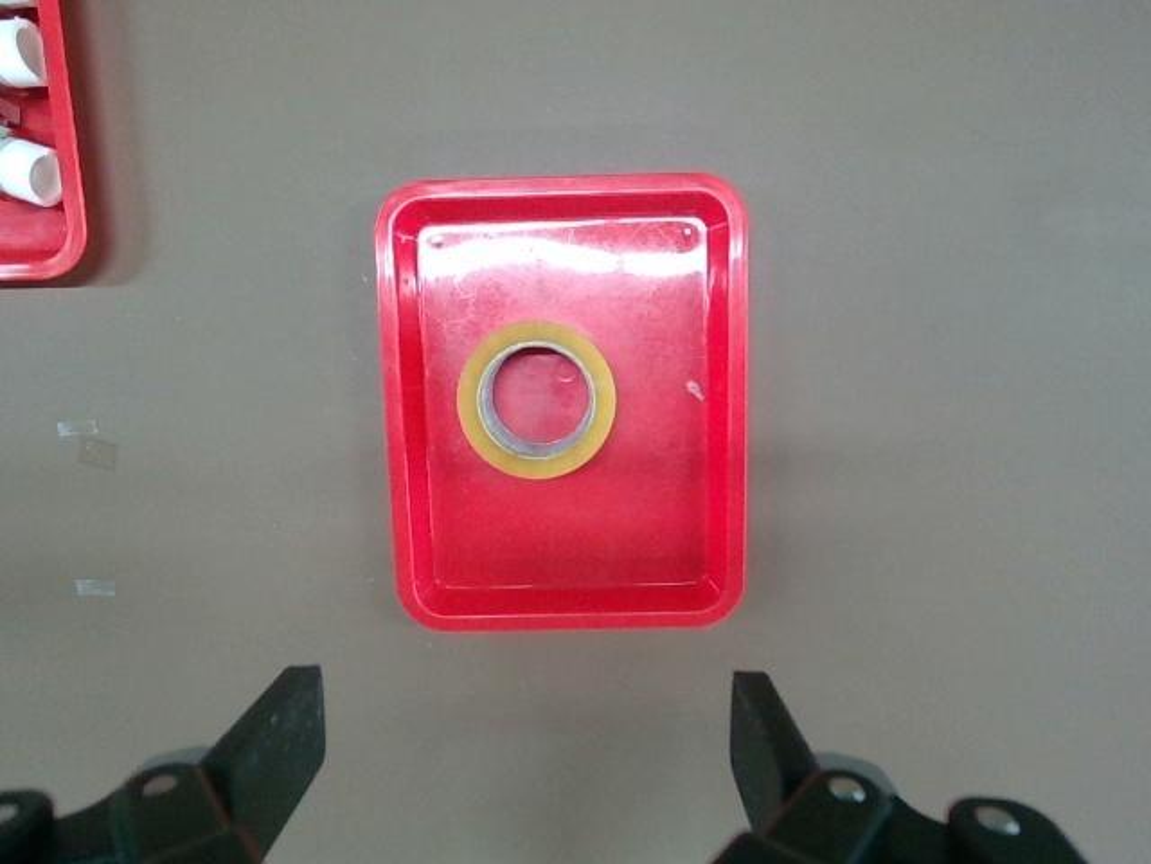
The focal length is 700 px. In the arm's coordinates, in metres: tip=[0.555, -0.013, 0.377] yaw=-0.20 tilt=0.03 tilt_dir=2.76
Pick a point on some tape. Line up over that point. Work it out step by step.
Tape: pixel (536, 465)
Going straight down, the gripper lands at: (572, 467)
Offset right in the image ≈ -0.025 m
Offset up in the image ≈ 0.001 m
Image right, in the arm's axes = (cos(yaw), sin(yaw)) = (cos(-0.20), sin(-0.20)) = (0.980, -0.199)
Image up, in the arm's axes = (-sin(yaw), cos(yaw)) = (0.199, 0.980)
Move = offset right · image right + offset up · image up = -0.025 · (0.980, -0.199) + 0.001 · (0.199, 0.980) = (-0.024, 0.006) m
New position = tip + move = (0.555, -0.013) + (-0.024, 0.006) = (0.531, -0.007) m
Distance to move = √((-0.024)² + 0.006²) = 0.025 m
Lined up before the move (within 0.02 m)? 0.025 ≥ 0.02, so no
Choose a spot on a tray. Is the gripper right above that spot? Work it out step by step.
Tray: pixel (702, 522)
Going straight down, the gripper lands at: (572, 467)
Offset right in the image ≈ 0.101 m
Offset up in the image ≈ -0.053 m
Image right, in the arm's axes = (cos(yaw), sin(yaw)) = (cos(-0.20), sin(-0.20)) = (0.980, -0.199)
Image up, in the arm's axes = (-sin(yaw), cos(yaw)) = (0.199, 0.980)
Move = offset right · image right + offset up · image up = 0.101 · (0.980, -0.199) + (-0.053) · (0.199, 0.980) = (0.088, -0.072) m
New position = tip + move = (0.555, -0.013) + (0.088, -0.072) = (0.643, -0.085) m
Distance to move = √(0.088² + (-0.072)²) = 0.114 m
Lined up (within 0.02 m)? 0.114 ≥ 0.02, so no
